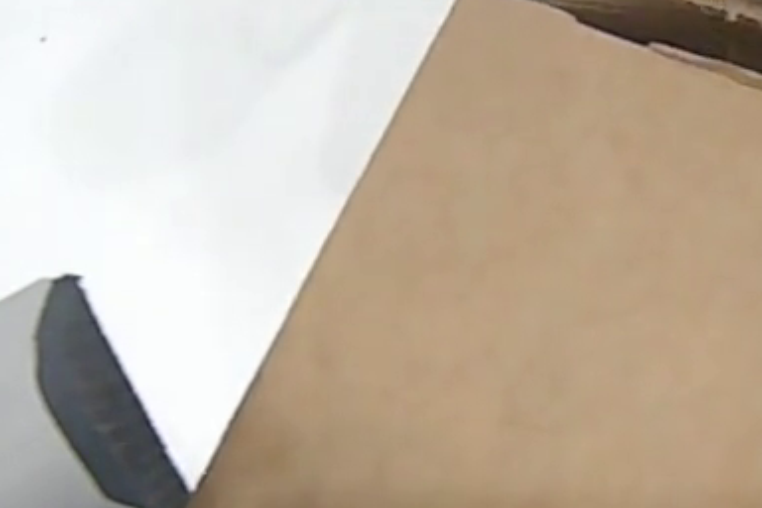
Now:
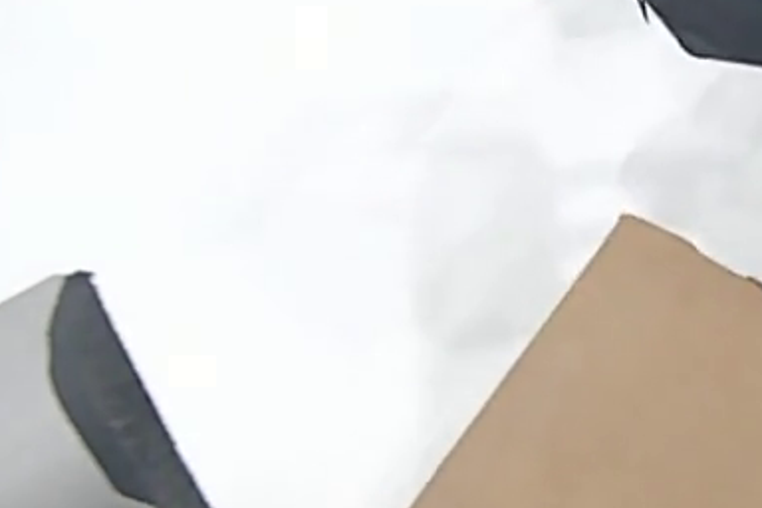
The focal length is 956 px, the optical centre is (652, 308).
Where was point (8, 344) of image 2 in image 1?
on the gripper
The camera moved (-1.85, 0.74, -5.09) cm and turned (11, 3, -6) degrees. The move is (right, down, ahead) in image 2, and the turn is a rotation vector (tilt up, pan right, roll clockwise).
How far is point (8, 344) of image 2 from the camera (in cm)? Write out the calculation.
In image 1: it moves with the camera, so can't triangulate
Estimated depth: about 9.5 cm
